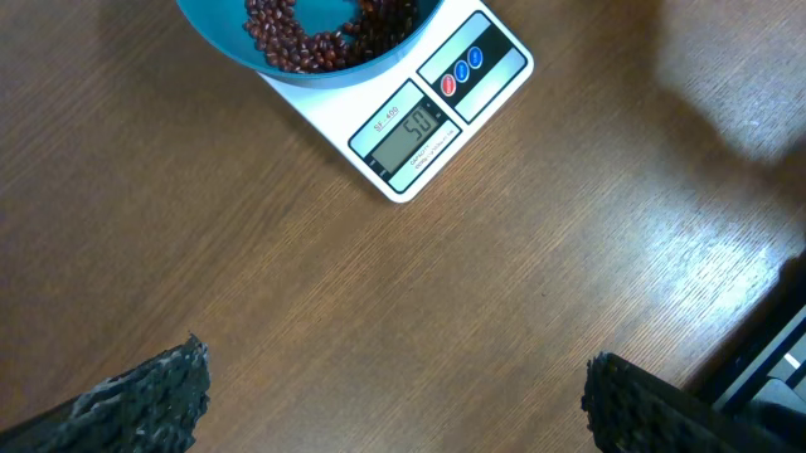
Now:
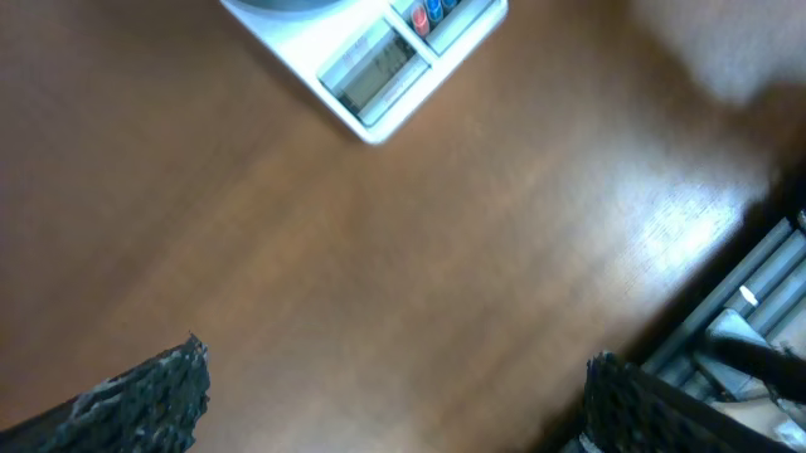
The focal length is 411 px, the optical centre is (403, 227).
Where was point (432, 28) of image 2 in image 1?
[462, 96]
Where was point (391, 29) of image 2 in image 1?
[421, 99]
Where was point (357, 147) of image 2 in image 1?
[385, 208]
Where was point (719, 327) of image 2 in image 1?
[764, 398]
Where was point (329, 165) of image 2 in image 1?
[358, 225]
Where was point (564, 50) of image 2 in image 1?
[590, 112]
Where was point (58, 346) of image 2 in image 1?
hidden
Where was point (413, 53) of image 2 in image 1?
[445, 120]
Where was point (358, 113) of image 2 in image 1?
[390, 179]
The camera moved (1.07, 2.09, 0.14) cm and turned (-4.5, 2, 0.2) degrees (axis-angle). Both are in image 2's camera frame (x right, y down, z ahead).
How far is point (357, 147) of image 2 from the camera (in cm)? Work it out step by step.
Match in image 1: (385, 208)
Lens distortion: small
Corrected for the turn = (385, 208) rotated by (4.5, -2, -0.2) degrees = (370, 175)
Disparity in y = 175 − 147 = 28 px
Pixels from centre = 175 − 227 = -52 px
Depth = (focal length × move down − pixels from centre × move ahead) / disparity = (411 × 2.09 − (-52) × 0.14) / 28 = (858.99 − (-7.28)) / 28 = 866.27 / 28 = 30.9 cm
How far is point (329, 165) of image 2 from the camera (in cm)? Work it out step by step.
Match in image 1: (358, 225)
Lens distortion: small
Corrected for the turn = (358, 225) rotated by (4.5, -2, -0.2) degrees = (343, 193)
Disparity in y = 193 − 165 = 28 px
Pixels from centre = 193 − 227 = -34 px
Depth = (focal length × move down − pixels from centre × move ahead) / disparity = (411 × 2.09 − (-34) × 0.14) / 28 = (858.99 − (-4.76)) / 28 = 863.75 / 28 = 30.8 cm
